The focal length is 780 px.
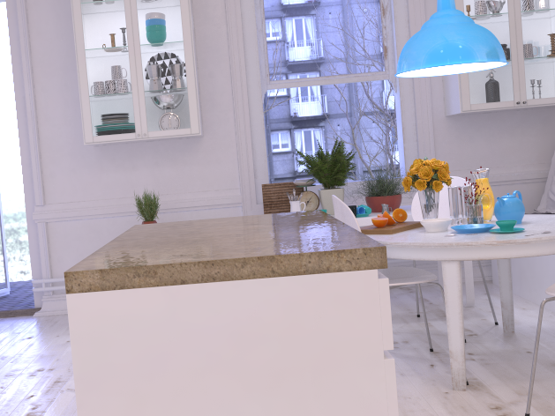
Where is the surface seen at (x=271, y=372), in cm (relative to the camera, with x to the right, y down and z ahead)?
(-1, 33, 160)

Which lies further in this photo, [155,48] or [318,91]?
[318,91]

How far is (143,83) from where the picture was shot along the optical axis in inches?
211

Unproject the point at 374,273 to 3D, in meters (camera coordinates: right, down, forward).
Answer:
(0.19, 0.13, 1.60)

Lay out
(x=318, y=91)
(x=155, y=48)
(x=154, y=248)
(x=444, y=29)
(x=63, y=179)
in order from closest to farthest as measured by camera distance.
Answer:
1. (x=154, y=248)
2. (x=444, y=29)
3. (x=155, y=48)
4. (x=63, y=179)
5. (x=318, y=91)

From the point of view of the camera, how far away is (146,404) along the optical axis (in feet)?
5.21

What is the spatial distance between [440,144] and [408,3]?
1074mm

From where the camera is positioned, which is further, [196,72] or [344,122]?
[344,122]

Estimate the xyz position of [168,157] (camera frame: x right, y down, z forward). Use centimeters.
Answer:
(-81, -38, 579)

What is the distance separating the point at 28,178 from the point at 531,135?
3764 millimetres

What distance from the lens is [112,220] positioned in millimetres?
5795

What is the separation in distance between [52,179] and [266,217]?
140 inches

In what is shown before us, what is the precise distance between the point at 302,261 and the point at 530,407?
1.88 meters

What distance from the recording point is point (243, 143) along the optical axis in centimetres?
581

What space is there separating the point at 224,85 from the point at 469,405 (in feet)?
10.9

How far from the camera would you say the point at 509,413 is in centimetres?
304

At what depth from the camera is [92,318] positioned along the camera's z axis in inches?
61.8

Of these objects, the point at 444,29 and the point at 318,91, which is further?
the point at 318,91

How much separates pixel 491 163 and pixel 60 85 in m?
3.25

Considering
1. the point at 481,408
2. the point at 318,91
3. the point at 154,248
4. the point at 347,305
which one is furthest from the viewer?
the point at 318,91

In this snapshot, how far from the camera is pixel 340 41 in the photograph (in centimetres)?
596

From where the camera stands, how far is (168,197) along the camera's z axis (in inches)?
228

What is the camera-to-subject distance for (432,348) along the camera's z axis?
158 inches
